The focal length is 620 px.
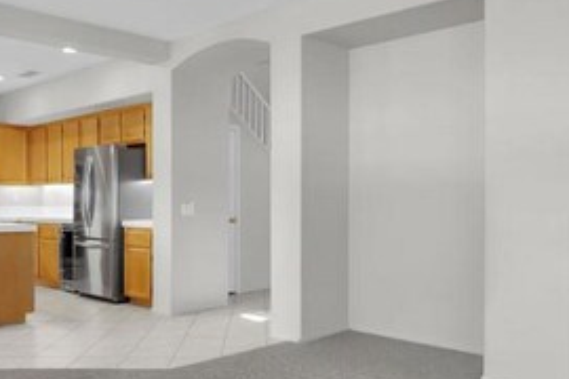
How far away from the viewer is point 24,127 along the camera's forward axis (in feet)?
30.0

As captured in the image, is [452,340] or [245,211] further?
[245,211]

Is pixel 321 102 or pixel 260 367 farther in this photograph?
pixel 321 102

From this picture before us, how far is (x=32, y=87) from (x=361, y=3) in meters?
5.47

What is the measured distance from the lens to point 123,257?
22.9 ft

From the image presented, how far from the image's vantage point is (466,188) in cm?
485

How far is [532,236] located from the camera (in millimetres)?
3866

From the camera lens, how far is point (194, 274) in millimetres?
6420

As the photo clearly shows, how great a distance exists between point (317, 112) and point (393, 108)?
64cm

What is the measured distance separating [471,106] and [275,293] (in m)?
2.18

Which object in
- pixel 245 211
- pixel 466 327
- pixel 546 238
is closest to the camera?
pixel 546 238

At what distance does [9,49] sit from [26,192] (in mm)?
3557

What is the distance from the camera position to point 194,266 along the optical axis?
21.1 feet

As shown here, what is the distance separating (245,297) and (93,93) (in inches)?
120

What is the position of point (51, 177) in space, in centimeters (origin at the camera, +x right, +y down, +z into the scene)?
(-332, -16, 863)

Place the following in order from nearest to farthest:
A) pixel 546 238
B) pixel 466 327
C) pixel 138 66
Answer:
pixel 546 238 → pixel 466 327 → pixel 138 66

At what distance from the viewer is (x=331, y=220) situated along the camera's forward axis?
5376 millimetres

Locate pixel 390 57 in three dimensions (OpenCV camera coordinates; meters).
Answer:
(0.88, -1.10, 5.30)

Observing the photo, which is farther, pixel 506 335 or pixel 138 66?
pixel 138 66

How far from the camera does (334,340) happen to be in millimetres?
5170

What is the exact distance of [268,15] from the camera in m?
5.32

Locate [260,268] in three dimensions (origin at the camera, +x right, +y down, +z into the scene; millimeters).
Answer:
(-336, 1042, 8043)

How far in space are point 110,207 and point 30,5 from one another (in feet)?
8.38
